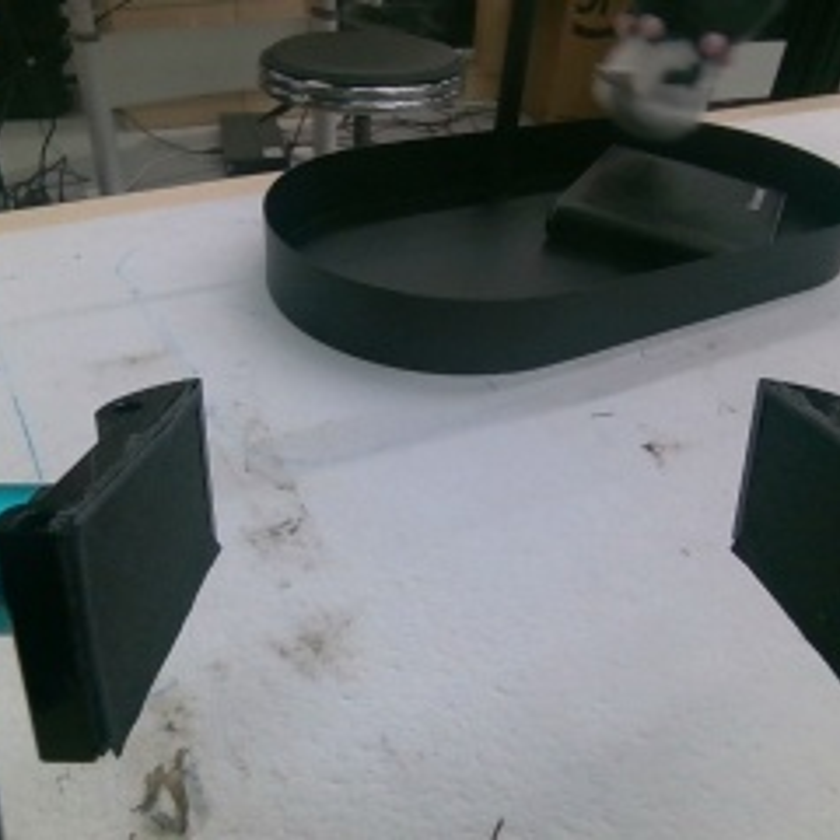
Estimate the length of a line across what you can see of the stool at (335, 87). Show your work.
Actual span ≈ 30.2 cm
Endpoints: (264, 87), (460, 87)
Apparent span = 460 − 264 = 196 px
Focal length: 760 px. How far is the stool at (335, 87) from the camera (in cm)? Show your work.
Distance from the camera = focal length × actual span ÷ apparent span = 760 × 30.2 ÷ 196 = 117.1 cm
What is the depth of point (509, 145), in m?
0.40
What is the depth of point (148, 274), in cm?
32.7
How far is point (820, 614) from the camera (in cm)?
8.9
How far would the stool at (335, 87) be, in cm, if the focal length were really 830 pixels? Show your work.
Distance from the camera = focal length × actual span ÷ apparent span = 830 × 30.2 ÷ 196 = 127.9 cm
